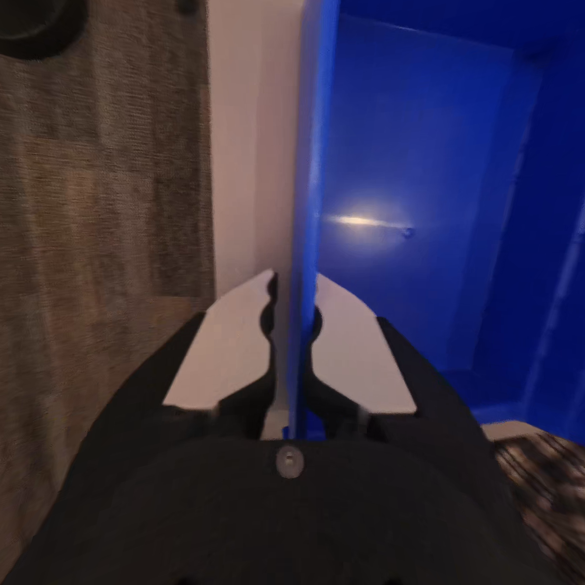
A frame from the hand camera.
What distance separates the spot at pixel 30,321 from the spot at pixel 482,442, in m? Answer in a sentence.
Measured in 3D, the distance from the spot at pixel 30,321 to the spot at pixel 482,442 is 1.22 m.
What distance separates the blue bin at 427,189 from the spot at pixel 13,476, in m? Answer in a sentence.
Measured in 3D, the distance from the blue bin at 427,189 to the spot at pixel 13,476 is 1.61 m.
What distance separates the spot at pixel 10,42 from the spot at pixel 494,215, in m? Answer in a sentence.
Measured in 3D, the distance from the spot at pixel 10,42 to the spot at pixel 494,215 is 1.13 m.
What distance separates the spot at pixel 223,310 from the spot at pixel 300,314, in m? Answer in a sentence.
Measured in 3D, the distance from the spot at pixel 223,310 to the spot at pixel 300,314 is 0.03 m.
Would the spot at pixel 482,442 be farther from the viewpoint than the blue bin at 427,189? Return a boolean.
false
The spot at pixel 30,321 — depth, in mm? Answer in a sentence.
The range from the camera to the spot at pixel 30,321 is 834 mm.
